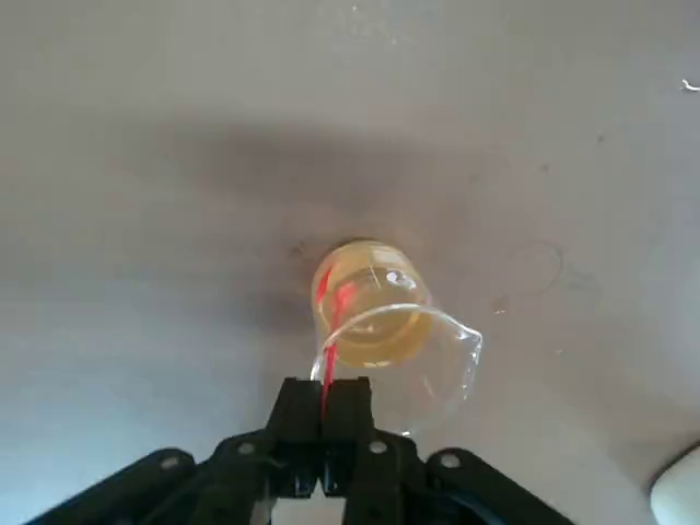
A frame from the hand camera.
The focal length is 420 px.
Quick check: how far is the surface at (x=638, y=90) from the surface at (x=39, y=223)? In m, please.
The distance of the surface at (x=638, y=90) from the surface at (x=39, y=223) is about 0.356 metres.
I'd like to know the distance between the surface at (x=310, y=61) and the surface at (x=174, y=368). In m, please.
The real-world distance between the surface at (x=310, y=61) and the surface at (x=174, y=368) is approximately 0.215 metres.
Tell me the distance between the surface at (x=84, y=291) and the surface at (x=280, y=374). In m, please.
Straight-line distance, the surface at (x=84, y=291) to the surface at (x=280, y=374): 0.137 metres.
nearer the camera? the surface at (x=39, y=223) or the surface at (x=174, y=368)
The surface at (x=39, y=223) and the surface at (x=174, y=368) differ in depth, and the closer of them is the surface at (x=39, y=223).
